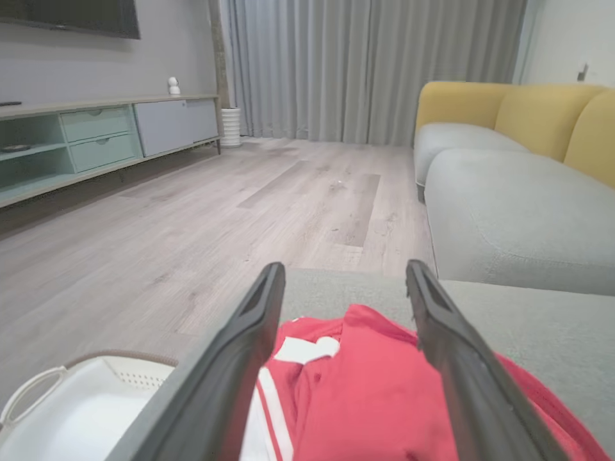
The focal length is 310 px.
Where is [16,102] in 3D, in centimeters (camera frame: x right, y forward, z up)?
(-151.3, 174.3, 66.9)

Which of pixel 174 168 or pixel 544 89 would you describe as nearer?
pixel 544 89

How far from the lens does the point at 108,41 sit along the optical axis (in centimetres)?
223.0

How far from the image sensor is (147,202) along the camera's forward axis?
1837 millimetres

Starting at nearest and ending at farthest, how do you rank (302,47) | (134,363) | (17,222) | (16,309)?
(134,363) → (16,309) → (17,222) → (302,47)

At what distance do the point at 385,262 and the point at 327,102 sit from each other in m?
2.892

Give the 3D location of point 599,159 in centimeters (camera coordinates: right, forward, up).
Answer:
(112.2, 107.2, 27.8)

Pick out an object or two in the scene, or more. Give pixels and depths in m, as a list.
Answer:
- garment [356,390]: 0.210 m
- cushion [605,358]: 0.263 m
- low TV cabinet [61,147]: 1.625 m

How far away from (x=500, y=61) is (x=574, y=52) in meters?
1.273

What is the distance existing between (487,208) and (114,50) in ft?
8.627

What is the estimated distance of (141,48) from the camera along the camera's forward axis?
2497 millimetres

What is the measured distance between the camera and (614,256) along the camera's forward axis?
0.521 meters

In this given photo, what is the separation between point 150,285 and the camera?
1090 millimetres

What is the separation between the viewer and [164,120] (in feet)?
7.310

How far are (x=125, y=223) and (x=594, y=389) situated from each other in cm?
174.5

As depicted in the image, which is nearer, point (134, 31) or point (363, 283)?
point (363, 283)

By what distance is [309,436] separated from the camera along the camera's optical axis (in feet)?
0.605

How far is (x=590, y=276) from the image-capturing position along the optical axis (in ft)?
1.706
